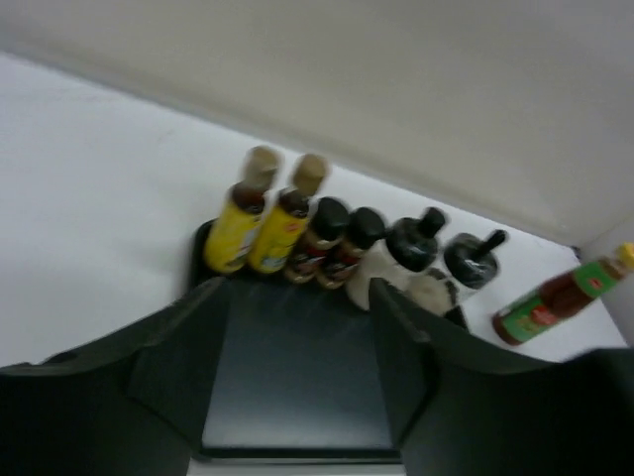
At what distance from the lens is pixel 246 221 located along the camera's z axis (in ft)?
1.123

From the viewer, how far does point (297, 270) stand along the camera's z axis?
42.5 centimetres

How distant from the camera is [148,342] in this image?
0.083 m

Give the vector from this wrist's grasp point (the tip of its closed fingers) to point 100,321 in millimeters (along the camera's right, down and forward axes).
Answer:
(-175, 51, 179)

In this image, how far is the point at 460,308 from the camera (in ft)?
1.621

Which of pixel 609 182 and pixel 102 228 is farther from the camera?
pixel 609 182

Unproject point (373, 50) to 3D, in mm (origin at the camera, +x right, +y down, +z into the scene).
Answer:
(83, -249, 495)

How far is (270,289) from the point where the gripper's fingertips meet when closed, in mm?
277

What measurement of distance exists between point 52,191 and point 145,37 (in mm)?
236

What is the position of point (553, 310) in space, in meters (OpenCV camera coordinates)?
(0.298, 0.082, 0.469)

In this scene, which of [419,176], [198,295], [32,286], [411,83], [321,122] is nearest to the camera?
[198,295]

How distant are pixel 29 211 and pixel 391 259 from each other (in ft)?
1.170

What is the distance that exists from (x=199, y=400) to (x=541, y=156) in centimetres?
68.9

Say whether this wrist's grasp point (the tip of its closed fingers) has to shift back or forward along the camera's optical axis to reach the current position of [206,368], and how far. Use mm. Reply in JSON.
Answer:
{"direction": "back", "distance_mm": 32}

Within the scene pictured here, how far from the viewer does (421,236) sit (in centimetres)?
38.7

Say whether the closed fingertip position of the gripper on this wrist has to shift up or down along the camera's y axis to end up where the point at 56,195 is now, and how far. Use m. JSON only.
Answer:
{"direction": "up", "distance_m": 0.064}

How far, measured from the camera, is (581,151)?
0.621 meters

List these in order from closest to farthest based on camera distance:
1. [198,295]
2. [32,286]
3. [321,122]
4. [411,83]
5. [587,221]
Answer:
[198,295], [32,286], [411,83], [321,122], [587,221]

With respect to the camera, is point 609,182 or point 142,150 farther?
point 609,182

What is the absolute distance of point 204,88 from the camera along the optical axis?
540mm

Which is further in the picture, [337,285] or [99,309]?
[337,285]

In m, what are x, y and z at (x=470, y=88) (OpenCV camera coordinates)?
(0.224, -0.216, 0.536)

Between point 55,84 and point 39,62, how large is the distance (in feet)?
0.144

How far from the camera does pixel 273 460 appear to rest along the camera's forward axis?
1.000 ft

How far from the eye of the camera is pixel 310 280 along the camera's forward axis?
1.479ft

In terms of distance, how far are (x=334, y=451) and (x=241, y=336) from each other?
0.133m

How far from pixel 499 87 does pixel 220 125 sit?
1.310 feet
